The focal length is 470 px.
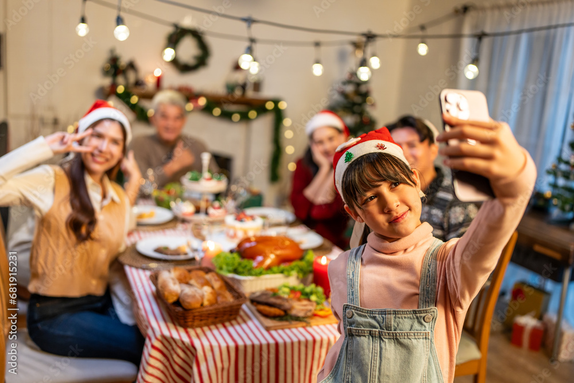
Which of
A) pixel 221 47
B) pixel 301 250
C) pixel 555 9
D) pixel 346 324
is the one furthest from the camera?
pixel 221 47

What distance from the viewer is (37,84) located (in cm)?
442

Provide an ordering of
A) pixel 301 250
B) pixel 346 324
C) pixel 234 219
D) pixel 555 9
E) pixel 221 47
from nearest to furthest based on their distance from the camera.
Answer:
pixel 346 324, pixel 301 250, pixel 234 219, pixel 555 9, pixel 221 47

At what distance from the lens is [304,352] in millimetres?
1486

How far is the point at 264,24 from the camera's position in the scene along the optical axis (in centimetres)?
520

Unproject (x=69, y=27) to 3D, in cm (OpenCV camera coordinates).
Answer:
(-205, -154, 444)

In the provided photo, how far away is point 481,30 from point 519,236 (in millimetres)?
2175

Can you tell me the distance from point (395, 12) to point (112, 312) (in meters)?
4.95

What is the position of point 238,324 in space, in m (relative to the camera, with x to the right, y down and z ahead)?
(-0.16, 0.44, 1.56)

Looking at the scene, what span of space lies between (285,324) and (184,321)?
0.32 m

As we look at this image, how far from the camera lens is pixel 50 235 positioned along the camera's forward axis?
1.96 m

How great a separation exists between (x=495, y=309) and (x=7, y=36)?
15.9 feet

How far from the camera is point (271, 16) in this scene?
203 inches

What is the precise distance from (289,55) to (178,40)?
1.25 meters

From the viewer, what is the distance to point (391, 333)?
102 centimetres

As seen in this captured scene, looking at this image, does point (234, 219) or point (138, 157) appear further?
point (138, 157)

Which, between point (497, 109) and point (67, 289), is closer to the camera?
point (67, 289)

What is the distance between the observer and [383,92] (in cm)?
583

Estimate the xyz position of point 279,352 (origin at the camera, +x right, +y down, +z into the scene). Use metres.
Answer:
(-0.02, 0.50, 1.47)

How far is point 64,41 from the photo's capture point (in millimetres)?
4453

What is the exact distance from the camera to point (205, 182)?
9.28 ft

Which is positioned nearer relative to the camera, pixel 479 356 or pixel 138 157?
pixel 479 356

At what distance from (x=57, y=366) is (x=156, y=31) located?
3.80m
